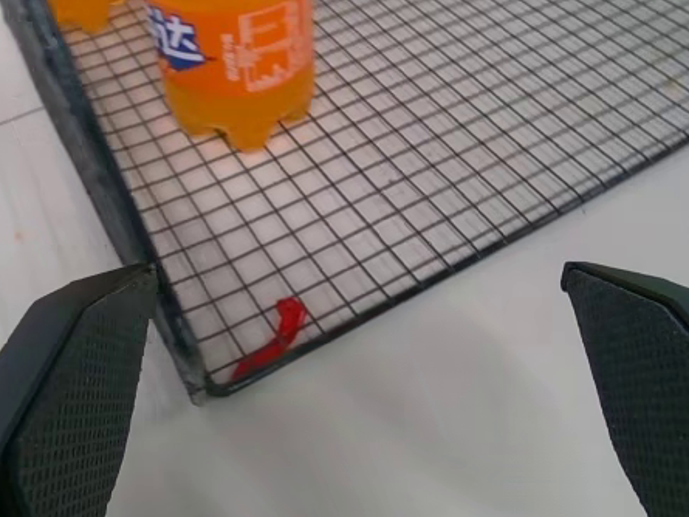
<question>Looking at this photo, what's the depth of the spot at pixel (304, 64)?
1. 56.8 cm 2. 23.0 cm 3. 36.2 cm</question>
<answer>2</answer>
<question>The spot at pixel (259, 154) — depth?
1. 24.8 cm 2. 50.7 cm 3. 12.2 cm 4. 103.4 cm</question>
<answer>1</answer>
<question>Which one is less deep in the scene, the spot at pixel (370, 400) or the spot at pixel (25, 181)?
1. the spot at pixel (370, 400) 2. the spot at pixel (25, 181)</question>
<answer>1</answer>
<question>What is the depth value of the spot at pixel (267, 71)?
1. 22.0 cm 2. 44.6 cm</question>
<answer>1</answer>
